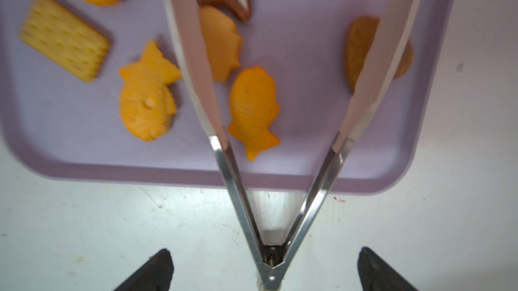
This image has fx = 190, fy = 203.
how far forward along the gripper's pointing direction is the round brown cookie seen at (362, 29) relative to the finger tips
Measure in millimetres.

~97 mm

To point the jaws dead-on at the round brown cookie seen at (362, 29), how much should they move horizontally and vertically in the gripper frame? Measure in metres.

Right by 0.067 m and up by 0.098 m

